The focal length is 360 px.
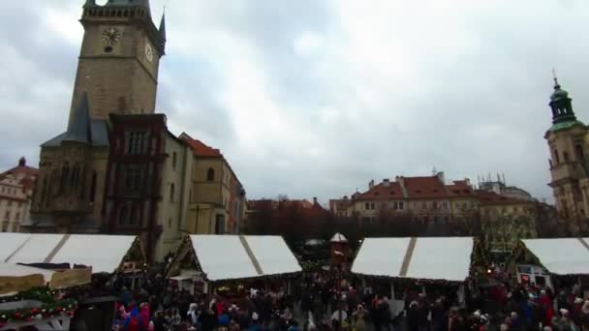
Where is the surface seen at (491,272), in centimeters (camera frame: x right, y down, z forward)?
(982, 533, 1770)

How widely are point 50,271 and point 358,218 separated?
158 ft

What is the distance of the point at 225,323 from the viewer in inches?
426

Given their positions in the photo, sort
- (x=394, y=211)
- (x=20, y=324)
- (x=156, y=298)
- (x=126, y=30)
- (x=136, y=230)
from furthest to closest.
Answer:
(x=394, y=211) > (x=126, y=30) > (x=136, y=230) > (x=156, y=298) > (x=20, y=324)

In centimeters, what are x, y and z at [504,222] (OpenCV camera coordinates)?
(2798, 756, 4741)

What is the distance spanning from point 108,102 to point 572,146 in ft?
241

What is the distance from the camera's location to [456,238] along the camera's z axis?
55.6ft

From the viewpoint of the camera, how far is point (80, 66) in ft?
135

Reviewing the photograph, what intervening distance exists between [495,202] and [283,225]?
43783 millimetres

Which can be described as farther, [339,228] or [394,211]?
[394,211]

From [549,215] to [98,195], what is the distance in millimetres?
56137

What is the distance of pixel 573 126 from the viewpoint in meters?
61.8

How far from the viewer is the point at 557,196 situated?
65312mm

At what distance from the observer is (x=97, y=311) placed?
10.1 meters

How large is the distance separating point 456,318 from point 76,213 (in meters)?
33.1

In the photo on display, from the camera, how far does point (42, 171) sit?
34.3 m

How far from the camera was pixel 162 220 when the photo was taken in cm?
3344

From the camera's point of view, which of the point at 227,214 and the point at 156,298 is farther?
the point at 227,214

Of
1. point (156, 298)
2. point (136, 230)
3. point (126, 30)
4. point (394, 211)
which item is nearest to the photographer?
point (156, 298)

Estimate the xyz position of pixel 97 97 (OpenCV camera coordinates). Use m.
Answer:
(-22.14, -7.67, 39.91)

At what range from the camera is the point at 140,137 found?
3469 centimetres

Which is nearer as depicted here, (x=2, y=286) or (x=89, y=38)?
(x=2, y=286)

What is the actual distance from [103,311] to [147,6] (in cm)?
4305
